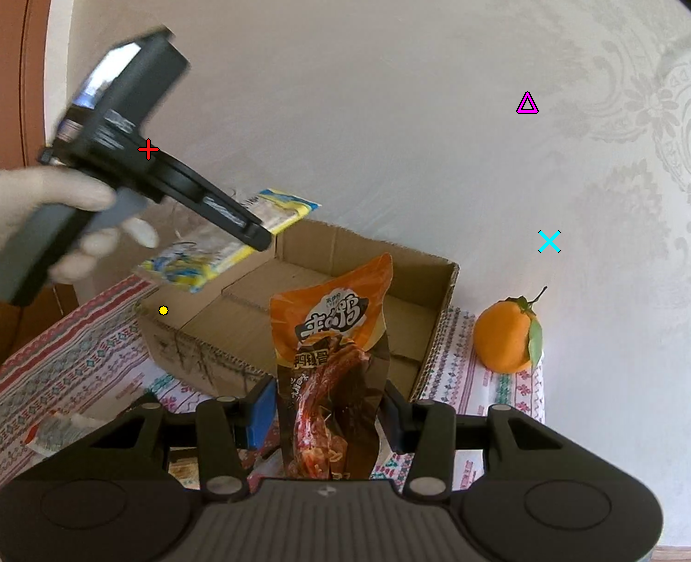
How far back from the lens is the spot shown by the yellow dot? Looks like 31 cm.
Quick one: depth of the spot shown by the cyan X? The depth is 36 cm.
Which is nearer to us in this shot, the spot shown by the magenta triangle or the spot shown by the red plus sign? The spot shown by the red plus sign sits closer.
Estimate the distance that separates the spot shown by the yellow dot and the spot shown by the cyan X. Straight line: 44 cm.
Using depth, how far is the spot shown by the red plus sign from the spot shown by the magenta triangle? Somewhere around 37 cm.
